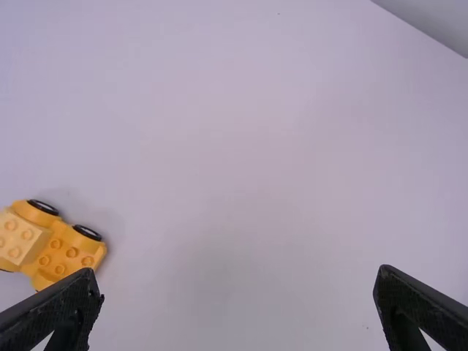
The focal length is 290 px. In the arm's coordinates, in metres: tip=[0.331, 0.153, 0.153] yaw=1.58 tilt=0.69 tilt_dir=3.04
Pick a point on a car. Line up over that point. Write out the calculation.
Car: pixel (72, 252)
Where the gripper would land: (220, 260)
Gap right in the image ≈ -0.130 m
Gap up in the image ≈ 0.009 m
Image right, in the arm's axes = (cos(yaw), sin(yaw)) = (cos(1.58), sin(1.58)) = (-0.009, 1.000)
Image up, in the arm's axes = (-sin(yaw), cos(yaw)) = (-1.000, -0.009)
Move = gap right × image right + gap up × image up = -0.130 × (-0.009, 1.000) + 0.009 × (-1.000, -0.009) = (-0.008, -0.130) m
Target = tip + move = (0.331, 0.153) + (-0.008, -0.130) = (0.323, 0.023) m
Length of the move = √((-0.008)² + (-0.130)²) = 0.130 m
Lined up before the move (within 0.02 m)? 0.130 ≥ 0.02, so no
